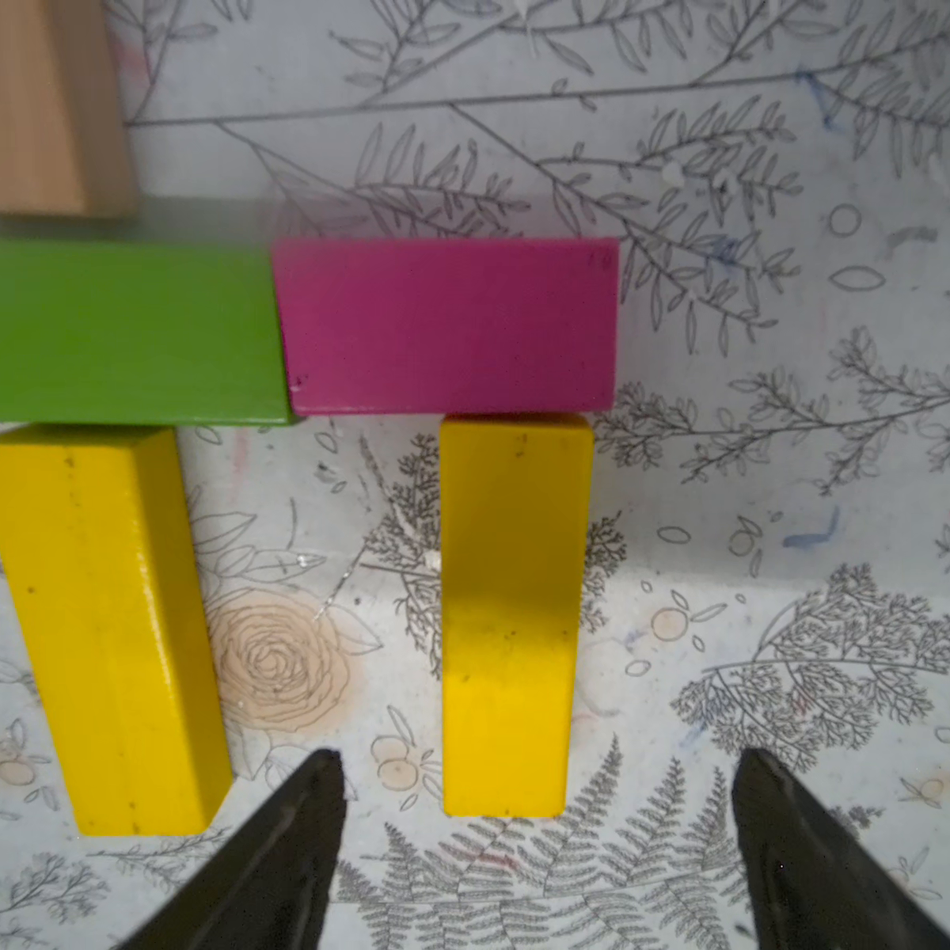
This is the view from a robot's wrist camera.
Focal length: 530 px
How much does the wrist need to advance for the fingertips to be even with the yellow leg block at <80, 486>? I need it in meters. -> That'd be 0.028 meters.
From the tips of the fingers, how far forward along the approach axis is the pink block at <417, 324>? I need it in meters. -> 0.034 meters in the pointing direction.
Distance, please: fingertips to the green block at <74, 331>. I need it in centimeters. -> 11.1 centimeters, roughly.
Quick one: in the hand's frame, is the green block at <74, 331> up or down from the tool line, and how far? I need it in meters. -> Go 0.067 meters up.
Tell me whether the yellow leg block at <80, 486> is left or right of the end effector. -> Left, that's it.
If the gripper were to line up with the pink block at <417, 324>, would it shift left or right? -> Pretty sure it's left.
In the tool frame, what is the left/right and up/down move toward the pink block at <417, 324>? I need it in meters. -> It's 0.023 meters left and 0.067 meters up.
